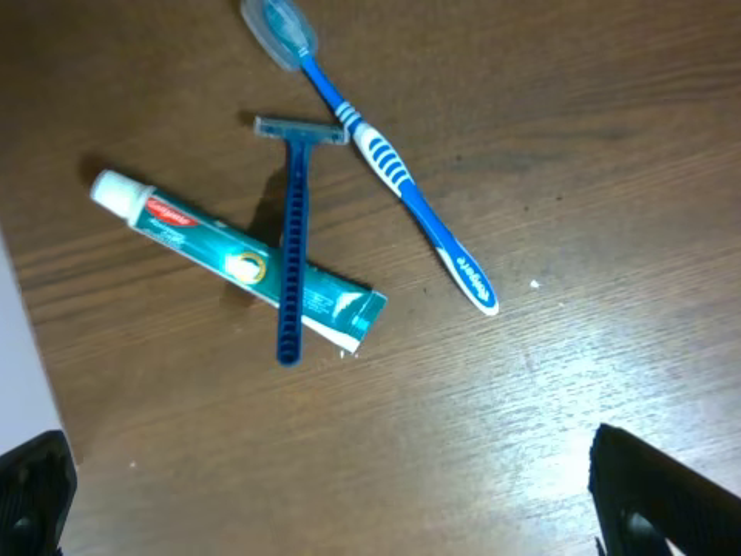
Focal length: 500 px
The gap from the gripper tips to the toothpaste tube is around 16 centimetres.
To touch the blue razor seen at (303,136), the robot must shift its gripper 1 centimetre to the left, 3 centimetres up and 17 centimetres forward.
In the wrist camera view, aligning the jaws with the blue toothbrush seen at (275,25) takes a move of 2 centimetres to the left and 8 centimetres up.
